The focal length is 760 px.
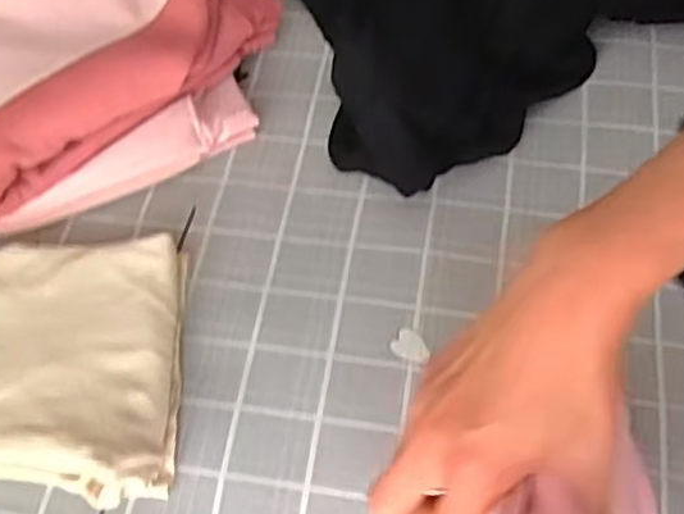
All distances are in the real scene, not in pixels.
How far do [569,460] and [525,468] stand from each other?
1.7 centimetres

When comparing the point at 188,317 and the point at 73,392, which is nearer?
the point at 73,392

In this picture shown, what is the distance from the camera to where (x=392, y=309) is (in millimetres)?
571

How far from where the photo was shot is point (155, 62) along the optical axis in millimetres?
595

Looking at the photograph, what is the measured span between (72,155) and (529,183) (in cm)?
36.6

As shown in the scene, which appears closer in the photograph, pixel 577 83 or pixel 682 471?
pixel 682 471

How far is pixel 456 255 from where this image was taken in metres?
0.593

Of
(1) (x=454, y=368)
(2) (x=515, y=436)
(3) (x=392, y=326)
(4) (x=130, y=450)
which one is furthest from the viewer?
(3) (x=392, y=326)

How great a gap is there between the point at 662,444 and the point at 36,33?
562 mm

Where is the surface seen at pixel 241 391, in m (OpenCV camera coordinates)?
(-0.071, 0.096, 0.538)

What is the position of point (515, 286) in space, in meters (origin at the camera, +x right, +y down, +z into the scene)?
(0.074, 0.013, 0.327)

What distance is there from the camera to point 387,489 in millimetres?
341

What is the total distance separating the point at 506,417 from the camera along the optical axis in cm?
30.0

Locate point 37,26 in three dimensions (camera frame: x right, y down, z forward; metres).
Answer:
(-0.247, -0.187, 0.618)

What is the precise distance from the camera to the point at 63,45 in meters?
0.607

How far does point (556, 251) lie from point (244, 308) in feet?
0.988

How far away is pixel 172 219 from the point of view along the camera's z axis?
2.022 ft

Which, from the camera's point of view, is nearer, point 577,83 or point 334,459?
point 334,459

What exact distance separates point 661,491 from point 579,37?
379 mm

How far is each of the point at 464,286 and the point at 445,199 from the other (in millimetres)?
76

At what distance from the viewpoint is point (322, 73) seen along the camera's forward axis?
2.231 feet

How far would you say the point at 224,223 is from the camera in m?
0.610

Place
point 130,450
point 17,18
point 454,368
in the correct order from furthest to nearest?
1. point 17,18
2. point 130,450
3. point 454,368
